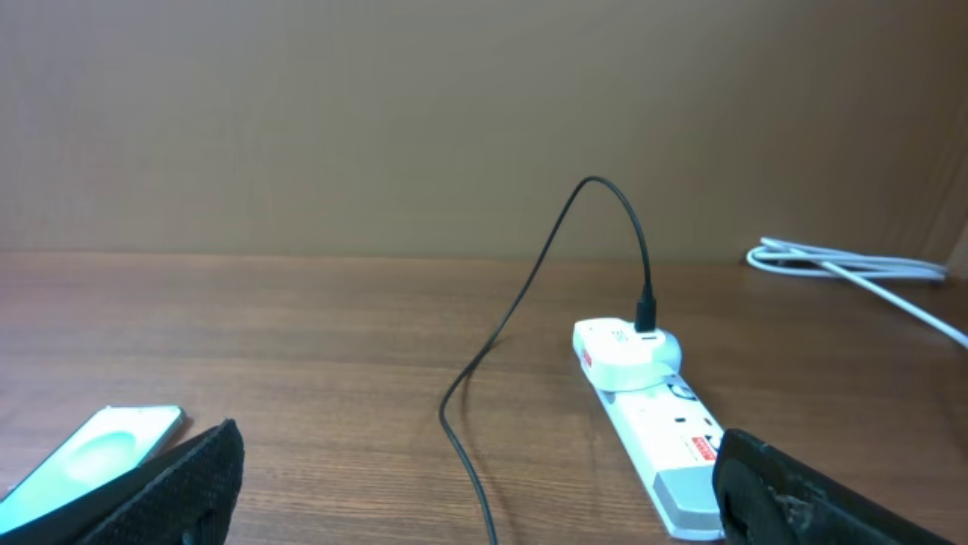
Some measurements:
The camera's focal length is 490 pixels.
left or right from the gripper to the phone: left
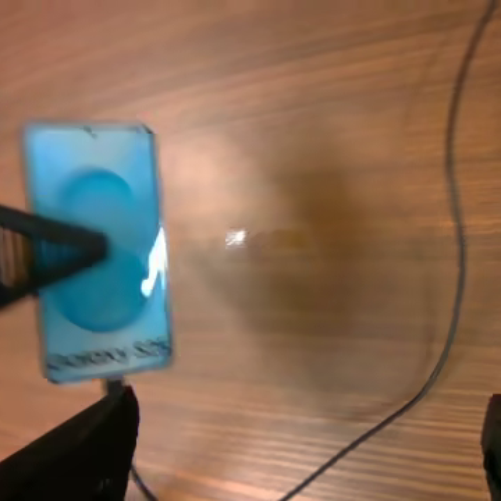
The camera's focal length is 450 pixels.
left or right from the gripper to the phone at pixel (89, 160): left
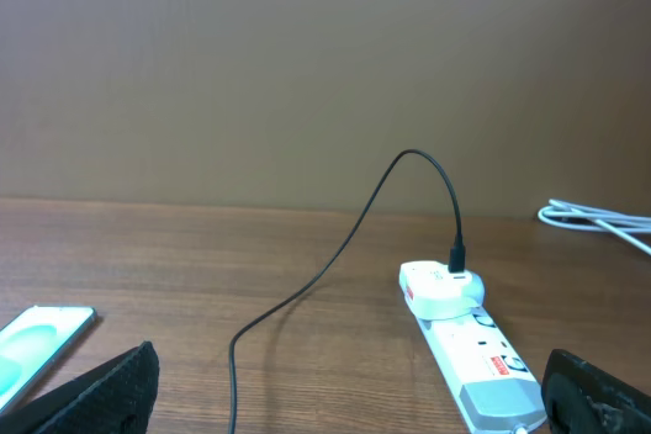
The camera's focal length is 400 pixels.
left or right from the gripper to the phone: left
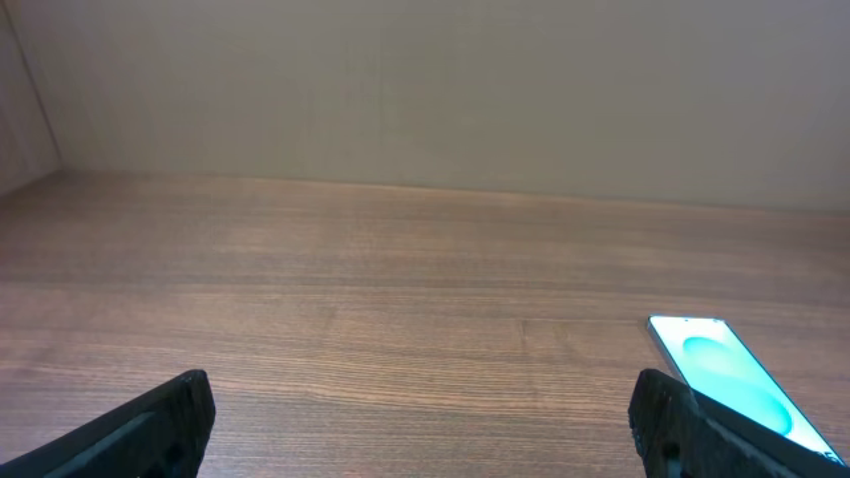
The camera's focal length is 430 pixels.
left or right from the gripper to the phone: right
